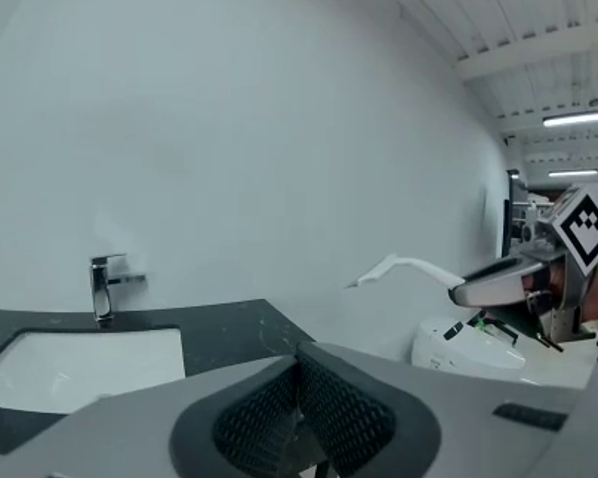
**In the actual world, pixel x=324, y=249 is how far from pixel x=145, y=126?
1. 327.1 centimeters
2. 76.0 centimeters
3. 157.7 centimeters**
2

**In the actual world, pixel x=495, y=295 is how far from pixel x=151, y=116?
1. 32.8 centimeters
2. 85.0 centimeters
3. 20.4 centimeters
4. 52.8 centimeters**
2

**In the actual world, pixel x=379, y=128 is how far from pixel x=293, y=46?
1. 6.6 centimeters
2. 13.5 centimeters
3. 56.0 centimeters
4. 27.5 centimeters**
3

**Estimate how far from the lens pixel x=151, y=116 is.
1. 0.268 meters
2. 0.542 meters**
2

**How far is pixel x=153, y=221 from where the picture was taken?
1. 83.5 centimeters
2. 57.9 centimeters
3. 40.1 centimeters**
2

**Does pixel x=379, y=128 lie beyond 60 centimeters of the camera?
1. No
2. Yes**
2

